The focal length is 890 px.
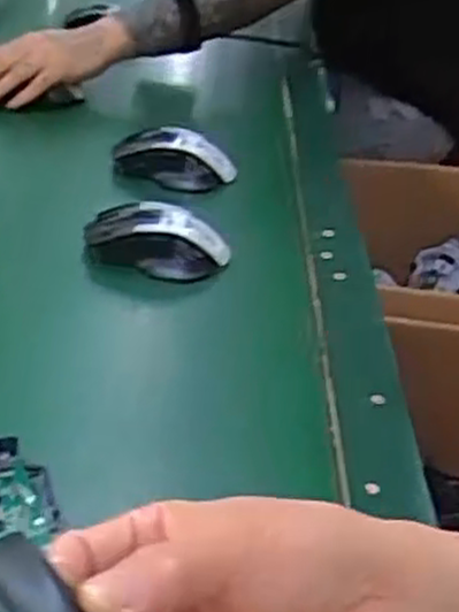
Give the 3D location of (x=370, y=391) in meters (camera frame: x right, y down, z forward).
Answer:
(0.093, 0.057, 0.598)

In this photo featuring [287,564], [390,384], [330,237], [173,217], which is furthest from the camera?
[330,237]

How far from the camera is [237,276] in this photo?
69.9 centimetres

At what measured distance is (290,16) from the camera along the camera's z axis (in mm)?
1049

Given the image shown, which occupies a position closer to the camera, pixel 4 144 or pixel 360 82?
pixel 4 144

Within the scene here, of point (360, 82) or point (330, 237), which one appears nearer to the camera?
point (330, 237)

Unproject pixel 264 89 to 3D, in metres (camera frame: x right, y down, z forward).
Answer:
(0.041, -0.273, 1.145)

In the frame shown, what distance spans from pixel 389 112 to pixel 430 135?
0.331 feet

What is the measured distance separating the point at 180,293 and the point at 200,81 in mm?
468

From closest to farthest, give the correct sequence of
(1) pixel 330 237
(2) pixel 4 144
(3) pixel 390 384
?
(3) pixel 390 384, (1) pixel 330 237, (2) pixel 4 144

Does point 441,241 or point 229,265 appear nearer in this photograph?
point 229,265

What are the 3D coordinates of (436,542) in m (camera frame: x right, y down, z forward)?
(0.071, 0.082, 0.310)

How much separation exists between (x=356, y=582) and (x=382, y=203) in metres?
0.953

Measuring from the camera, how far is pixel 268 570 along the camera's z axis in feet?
0.870

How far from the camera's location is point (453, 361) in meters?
0.922

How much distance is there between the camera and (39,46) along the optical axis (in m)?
0.951

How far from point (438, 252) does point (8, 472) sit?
2.855 feet

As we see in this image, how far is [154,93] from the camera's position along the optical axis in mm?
1054

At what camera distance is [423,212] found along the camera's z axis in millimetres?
1212

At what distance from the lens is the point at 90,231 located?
0.692 meters

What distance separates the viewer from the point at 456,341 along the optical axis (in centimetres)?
91.6

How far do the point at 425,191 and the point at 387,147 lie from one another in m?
0.233

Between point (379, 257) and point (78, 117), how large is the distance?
1.613ft
